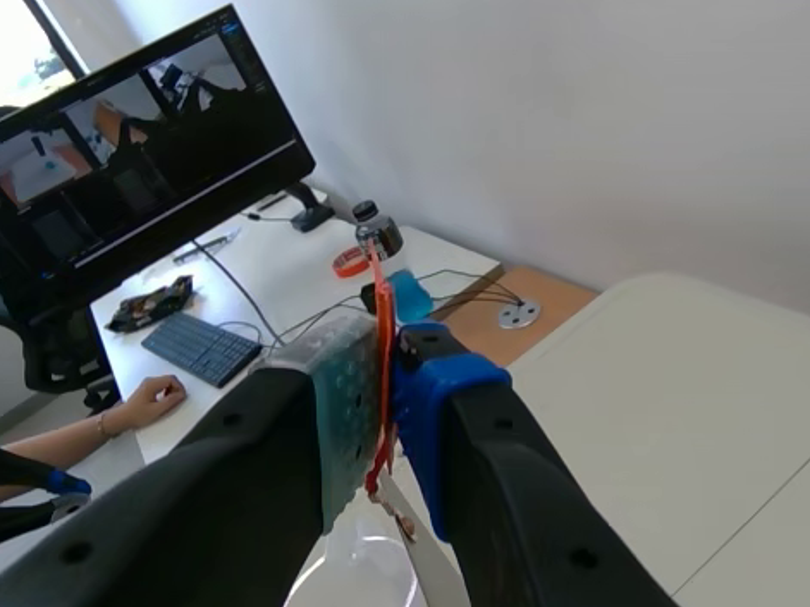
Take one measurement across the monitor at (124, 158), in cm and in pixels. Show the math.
True size ≈ 35.5 cm
Opposite edges: (84, 80), (171, 247)
Size in pixels = sqrt((171 - 84)^2 + (247 - 80)^2) = 188 px
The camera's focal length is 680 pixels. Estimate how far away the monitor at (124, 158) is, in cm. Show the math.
Distance from the camera = focal length * true size / size in pixels = 680 * 35.5 / 188 = 128.4 cm
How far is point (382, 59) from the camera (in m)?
1.182
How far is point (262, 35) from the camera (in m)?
1.569
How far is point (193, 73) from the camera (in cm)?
132.6
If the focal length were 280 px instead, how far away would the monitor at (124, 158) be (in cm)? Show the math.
Distance from the camera = focal length * true size / size in pixels = 280 * 35.5 / 188 = 52.9 cm
